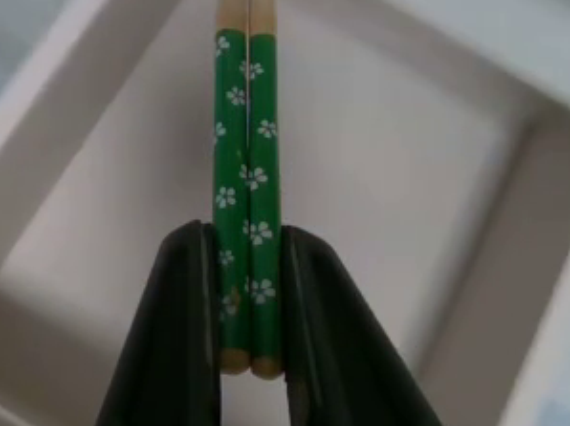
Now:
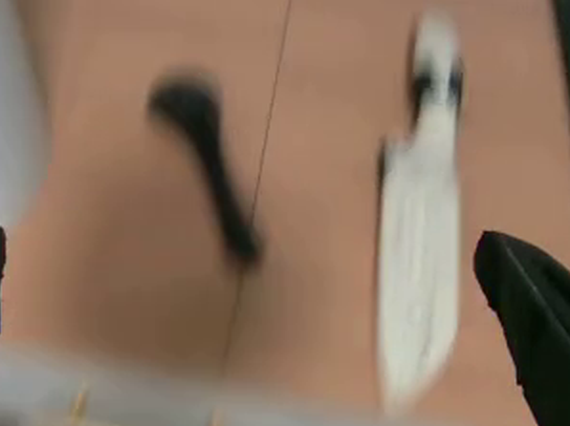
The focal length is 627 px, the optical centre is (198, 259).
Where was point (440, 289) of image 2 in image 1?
out of view
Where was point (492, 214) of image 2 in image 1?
out of view
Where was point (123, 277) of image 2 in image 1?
out of view
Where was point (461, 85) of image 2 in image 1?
out of view
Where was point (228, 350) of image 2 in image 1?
out of view
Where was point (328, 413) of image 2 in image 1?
out of view
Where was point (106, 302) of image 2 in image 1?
out of view
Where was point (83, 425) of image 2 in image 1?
out of view
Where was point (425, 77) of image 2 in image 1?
out of view
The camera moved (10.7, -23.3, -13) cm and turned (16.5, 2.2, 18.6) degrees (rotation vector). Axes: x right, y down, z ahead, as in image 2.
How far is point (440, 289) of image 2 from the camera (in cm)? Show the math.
Same point in image 1: out of view, so can't triangulate
Estimated depth ~ 33.4 cm
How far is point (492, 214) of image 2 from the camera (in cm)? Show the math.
Same point in image 1: out of view, so can't triangulate
Estimated depth ~ 37.8 cm
